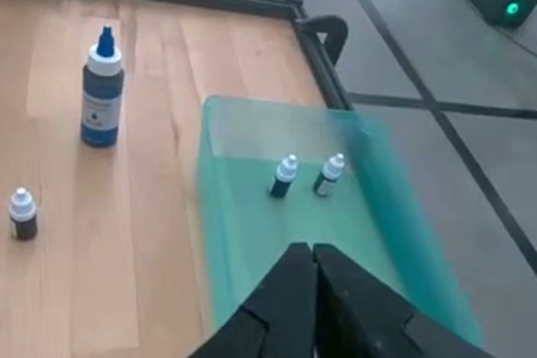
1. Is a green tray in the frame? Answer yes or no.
Yes
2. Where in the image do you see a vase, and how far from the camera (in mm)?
The camera can't see the vase from here.
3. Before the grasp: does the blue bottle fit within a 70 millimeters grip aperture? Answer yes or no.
Yes
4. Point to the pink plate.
I can't answer that: there isn't a pink plate in the photo.
